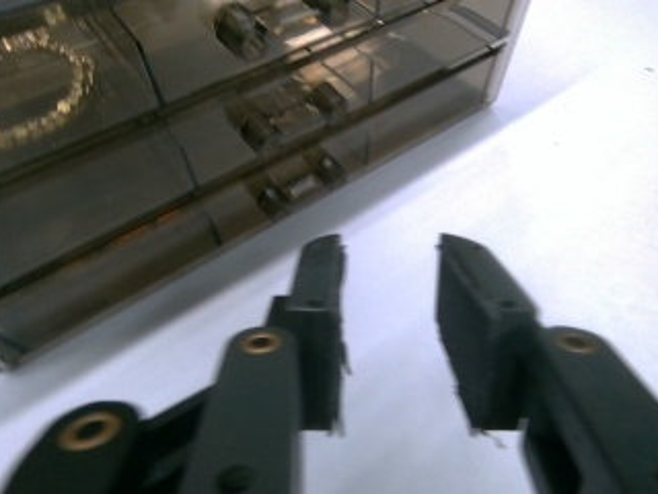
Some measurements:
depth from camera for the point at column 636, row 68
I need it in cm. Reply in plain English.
About 24.0 centimetres.
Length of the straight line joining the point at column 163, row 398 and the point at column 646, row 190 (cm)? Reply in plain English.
Roughly 21.4 centimetres in a straight line.
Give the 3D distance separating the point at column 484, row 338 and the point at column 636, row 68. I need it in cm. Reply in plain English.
Just about 24.7 centimetres.
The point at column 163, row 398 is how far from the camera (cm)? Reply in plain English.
14.5 centimetres or so.
